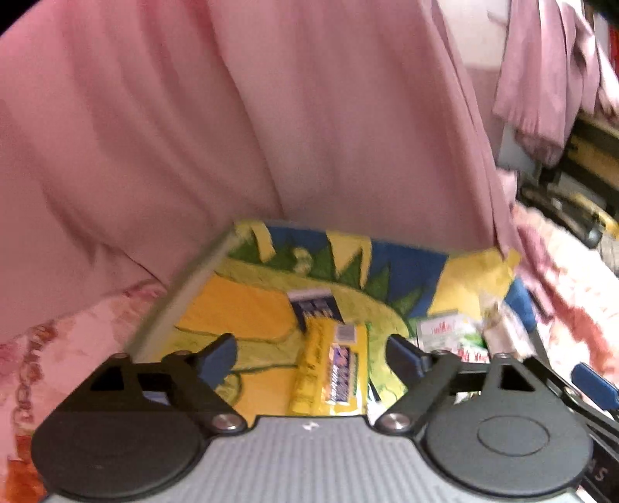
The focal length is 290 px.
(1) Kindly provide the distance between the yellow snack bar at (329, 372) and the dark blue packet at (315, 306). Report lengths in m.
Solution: It's about 0.092 metres.
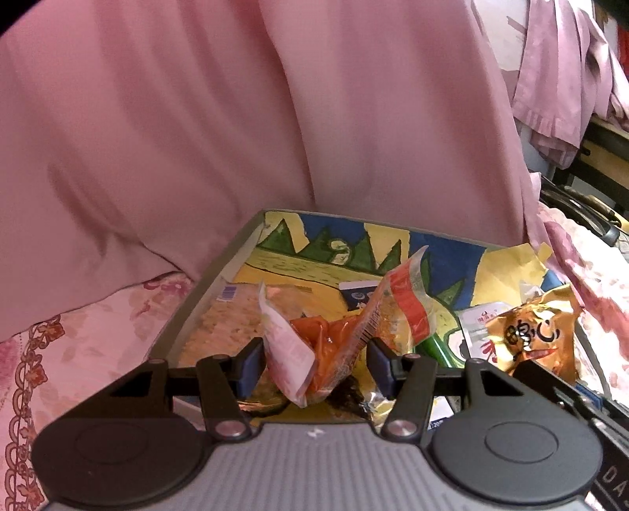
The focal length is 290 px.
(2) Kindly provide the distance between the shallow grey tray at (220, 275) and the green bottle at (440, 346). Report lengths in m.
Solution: It's about 0.195 metres.
